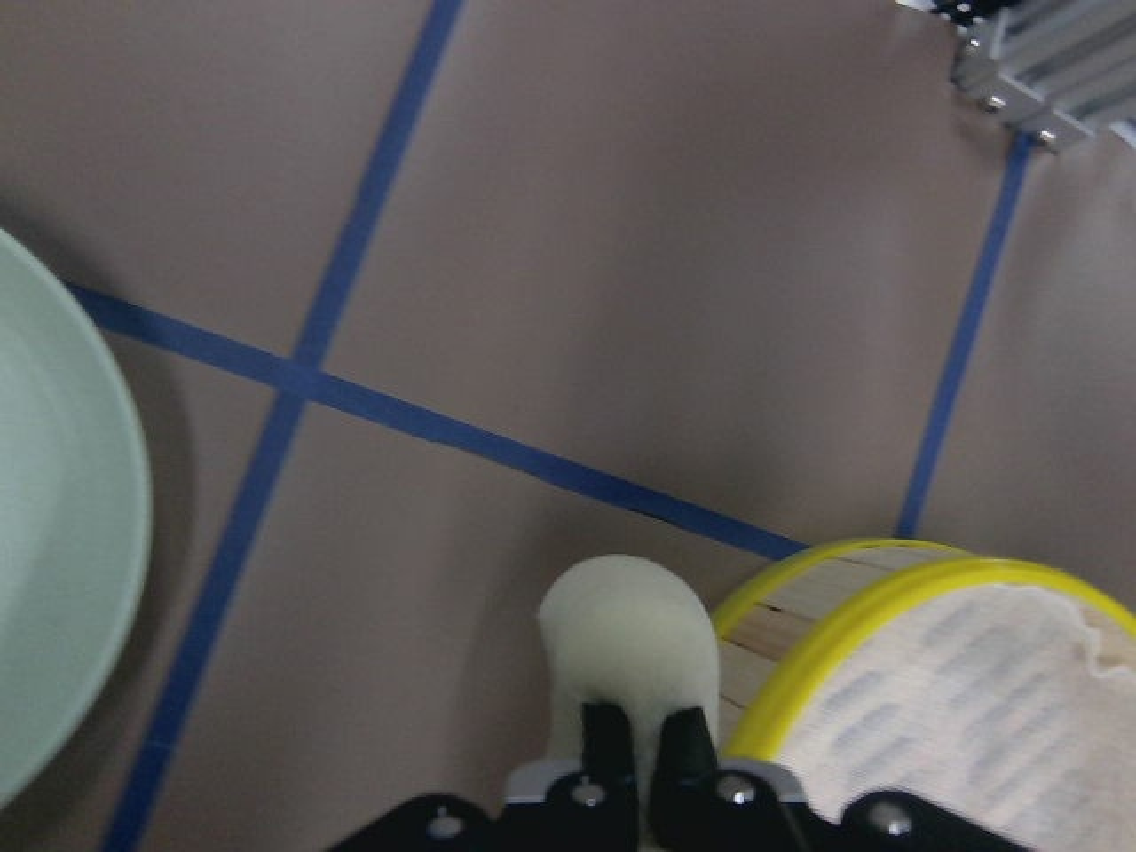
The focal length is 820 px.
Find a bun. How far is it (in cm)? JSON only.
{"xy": [627, 631], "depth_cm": 16.3}
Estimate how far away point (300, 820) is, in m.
0.257
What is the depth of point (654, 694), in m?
0.149
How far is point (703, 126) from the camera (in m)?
0.316
